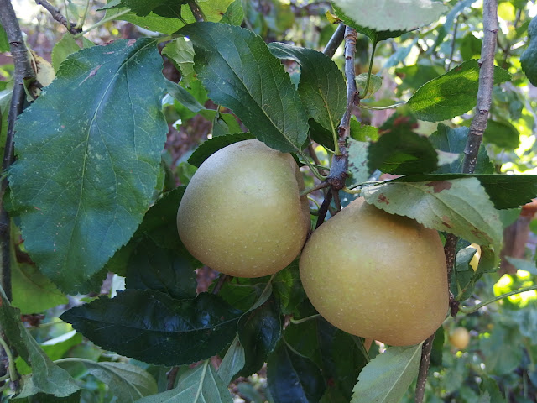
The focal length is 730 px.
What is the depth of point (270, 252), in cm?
34.7
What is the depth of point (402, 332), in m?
0.340
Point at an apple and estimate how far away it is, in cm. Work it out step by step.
Pixel: (377, 274)
Endpoints: (311, 236), (444, 316)
Apparent size = √((444 − 311)² + (316 − 236)²) = 155 px
Real size ≈ 7.0 cm
Distance from the camera = focal length × real size / apparent size = 730 × 7.0 / 155 = 33.0 cm
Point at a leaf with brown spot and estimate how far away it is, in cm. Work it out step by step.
Pixel: (442, 207)
Endpoints: (365, 189), (501, 222)
Apparent size = √((501 − 365)² + (222 − 189)²) = 140 px
Real size ≈ 5.9 cm
Distance from the camera = focal length × real size / apparent size = 730 × 5.9 / 140 = 30.8 cm
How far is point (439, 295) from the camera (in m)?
0.339
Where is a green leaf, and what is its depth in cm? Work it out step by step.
Pixel: (90, 159)
Endpoints: (54, 280), (125, 41)
Apparent size = √((125 − 54)² + (280 − 41)²) = 249 px
Real size ≈ 11.4 cm
Distance from the camera = focal length × real size / apparent size = 730 × 11.4 / 249 = 33.4 cm
